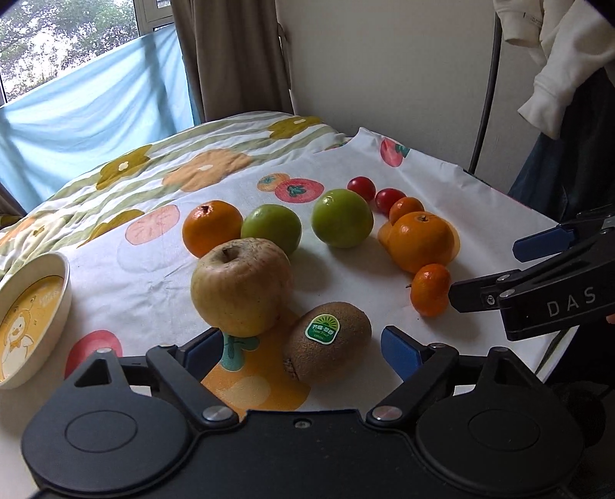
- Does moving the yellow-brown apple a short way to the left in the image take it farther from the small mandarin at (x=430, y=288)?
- Yes.
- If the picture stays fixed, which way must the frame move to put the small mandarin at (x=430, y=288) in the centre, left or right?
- Right.
